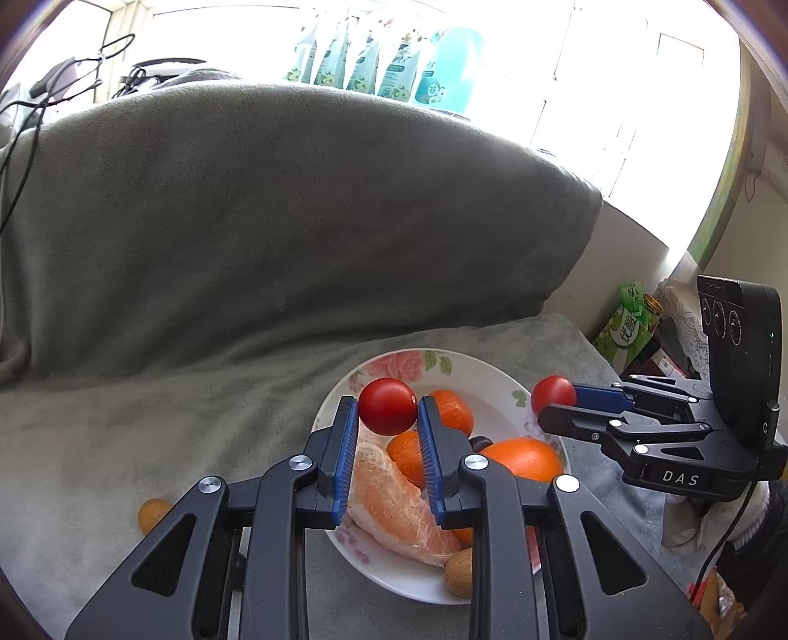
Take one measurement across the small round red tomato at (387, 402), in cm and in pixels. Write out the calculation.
Physical span ≈ 2.4 cm
Opposite edges: (387, 377), (387, 435)
Span in the image = 435 − 377 = 58 px
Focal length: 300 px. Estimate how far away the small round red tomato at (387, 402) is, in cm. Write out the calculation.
Depth = focal length × physical span / span in the image = 300 × 2.4 / 58 = 12.4 cm
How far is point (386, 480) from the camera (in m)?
0.133
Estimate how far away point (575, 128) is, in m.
1.083
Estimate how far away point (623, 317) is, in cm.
55.6
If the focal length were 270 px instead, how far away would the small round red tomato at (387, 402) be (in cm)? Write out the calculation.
Depth = focal length × physical span / span in the image = 270 × 2.4 / 58 = 11.2 cm
